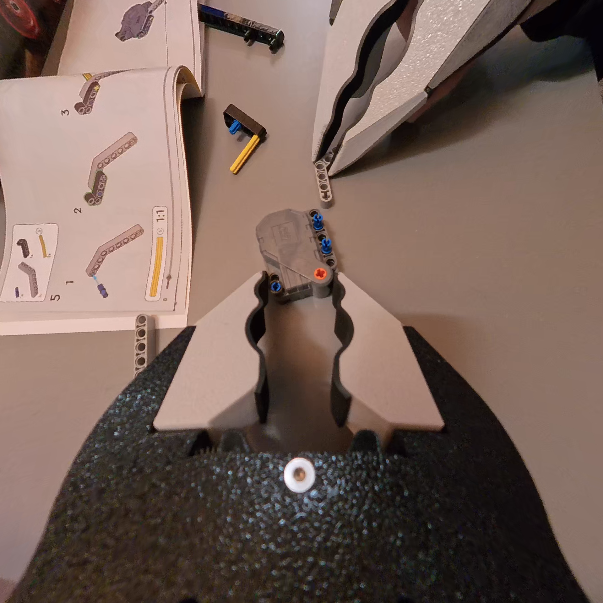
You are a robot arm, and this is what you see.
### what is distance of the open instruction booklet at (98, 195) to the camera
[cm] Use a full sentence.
The open instruction booklet at (98, 195) appears at a camera distance of 16.9 cm.

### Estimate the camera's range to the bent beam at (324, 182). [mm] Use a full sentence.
The bent beam at (324, 182) is at a depth of 167 mm.

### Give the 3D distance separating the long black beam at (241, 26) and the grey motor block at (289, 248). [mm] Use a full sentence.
Between the long black beam at (241, 26) and the grey motor block at (289, 248), the distance is 217 mm.

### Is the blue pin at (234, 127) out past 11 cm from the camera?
yes

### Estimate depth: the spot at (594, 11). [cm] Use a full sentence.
The distance from the camera to the spot at (594, 11) is 15.4 cm.

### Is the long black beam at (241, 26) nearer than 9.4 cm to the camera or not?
no

